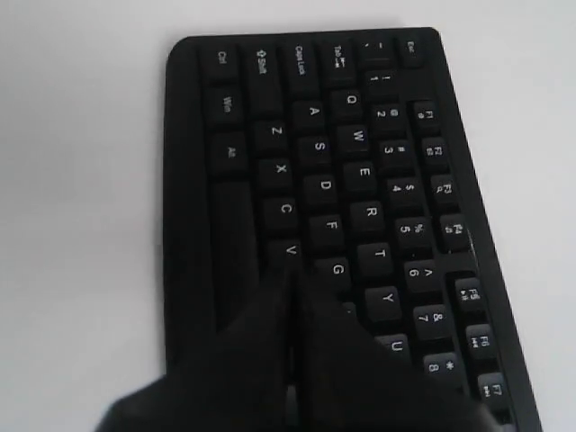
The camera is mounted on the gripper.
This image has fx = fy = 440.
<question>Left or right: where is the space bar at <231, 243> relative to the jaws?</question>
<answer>left</answer>
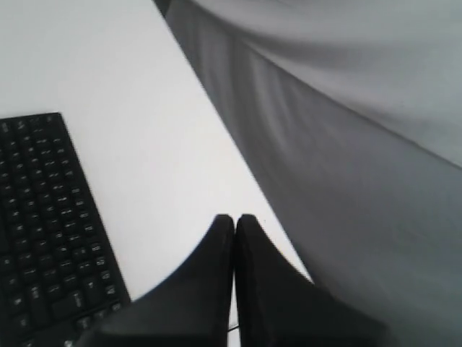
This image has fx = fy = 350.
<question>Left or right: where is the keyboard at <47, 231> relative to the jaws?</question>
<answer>left</answer>
